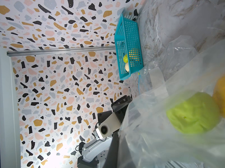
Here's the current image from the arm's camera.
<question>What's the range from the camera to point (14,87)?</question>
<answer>It's roughly 79.2 centimeters from the lens.</answer>
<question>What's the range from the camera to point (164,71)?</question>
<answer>It's roughly 39.5 centimeters from the lens.</answer>
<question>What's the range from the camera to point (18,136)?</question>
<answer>It's roughly 76.8 centimeters from the lens.</answer>
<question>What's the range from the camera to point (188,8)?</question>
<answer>It's roughly 26.1 centimeters from the lens.</answer>
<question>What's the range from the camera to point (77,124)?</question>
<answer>It's roughly 84.9 centimeters from the lens.</answer>
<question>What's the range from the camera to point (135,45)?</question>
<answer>It's roughly 54.8 centimeters from the lens.</answer>
